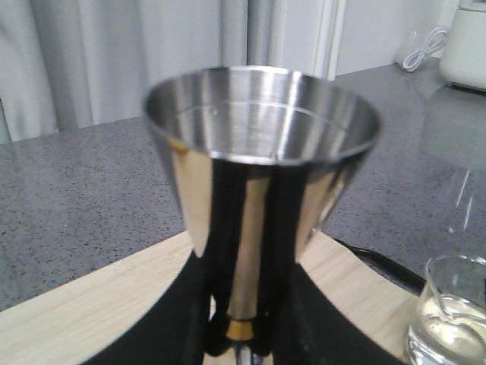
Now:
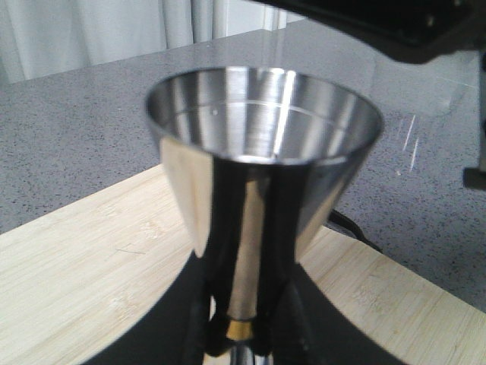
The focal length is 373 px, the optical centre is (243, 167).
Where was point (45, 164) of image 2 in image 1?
[114, 208]
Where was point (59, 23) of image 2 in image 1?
[128, 75]
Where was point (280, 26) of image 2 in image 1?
[329, 78]
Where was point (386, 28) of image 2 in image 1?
moved
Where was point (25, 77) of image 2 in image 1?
[94, 123]
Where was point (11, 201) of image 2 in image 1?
[83, 244]
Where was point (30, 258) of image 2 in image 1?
[108, 305]
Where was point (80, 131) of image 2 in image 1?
[145, 176]
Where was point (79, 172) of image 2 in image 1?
[146, 217]
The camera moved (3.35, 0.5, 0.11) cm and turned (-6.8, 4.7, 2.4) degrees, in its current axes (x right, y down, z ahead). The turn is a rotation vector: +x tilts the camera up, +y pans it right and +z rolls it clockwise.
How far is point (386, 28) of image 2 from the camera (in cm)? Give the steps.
In image 1: it moved, so can't triangulate
Estimated depth ≈ 9.6 cm
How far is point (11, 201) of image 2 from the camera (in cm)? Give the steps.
In image 1: (83, 244)
Lens distortion: small
Corrected for the turn = (83, 244) rotated by (6.8, -4.7, -2.4) degrees = (51, 208)
Parallax in x = 51 - 11 = 40 px
Pixels from centre = 51 - 243 = -192 px
Depth = (focal length * move right - pixels from centre * move ahead) / parallax = (373 * 3.35 - (-192) * 0.11) / 40 = (1249.55 - (-21.12)) / 40 = 1270.67 / 40 = 31.8 cm
